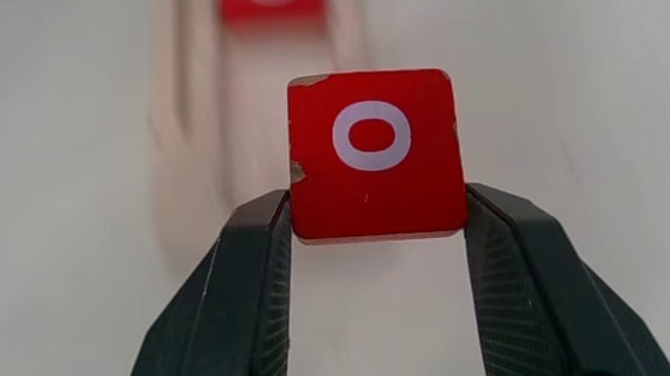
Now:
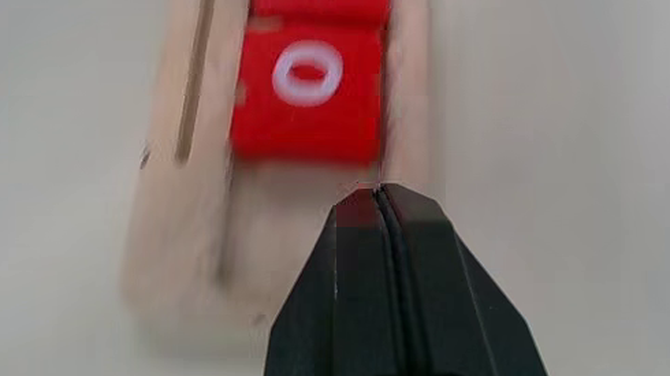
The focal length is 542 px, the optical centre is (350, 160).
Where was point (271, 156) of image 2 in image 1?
moved
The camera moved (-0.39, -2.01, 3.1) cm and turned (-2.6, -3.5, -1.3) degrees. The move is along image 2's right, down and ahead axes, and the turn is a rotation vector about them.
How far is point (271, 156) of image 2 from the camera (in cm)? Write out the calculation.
Match in image 1: it moved, so can't triangulate
Depth: about 11.1 cm
